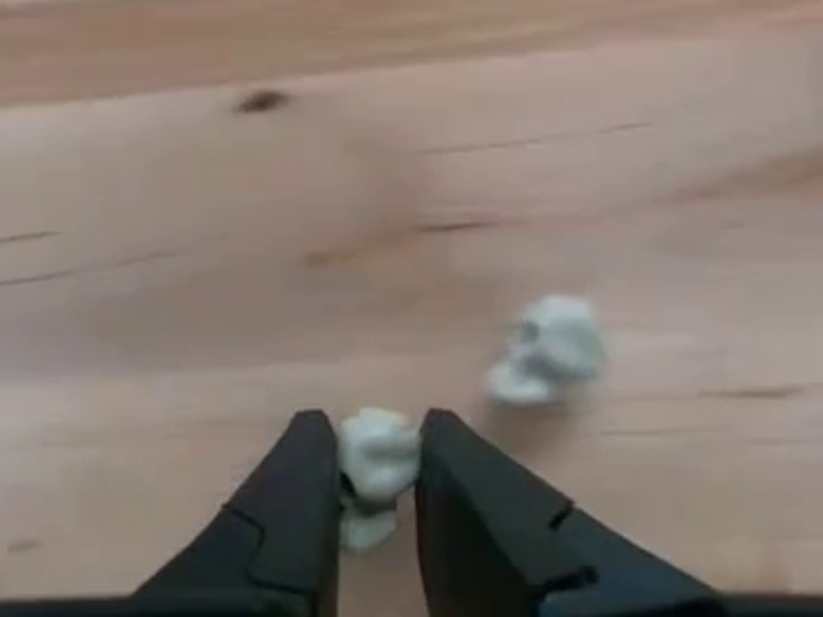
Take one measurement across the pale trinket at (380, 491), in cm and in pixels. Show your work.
Real size ≈ 2.0 cm
Endpoints: (377, 406), (383, 541)
Apparent size = √((383 - 377)² + (541 - 406)²) = 135 px
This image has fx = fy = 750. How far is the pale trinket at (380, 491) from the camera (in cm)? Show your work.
Distance = focal length × real size / apparent size = 750 × 2.0 / 135 = 11.1 cm
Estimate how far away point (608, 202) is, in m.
0.112
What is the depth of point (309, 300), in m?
0.116
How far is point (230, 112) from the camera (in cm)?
11.5
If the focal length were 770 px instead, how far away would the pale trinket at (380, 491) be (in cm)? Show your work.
Distance = focal length × real size / apparent size = 770 × 2.0 / 135 = 11.4 cm
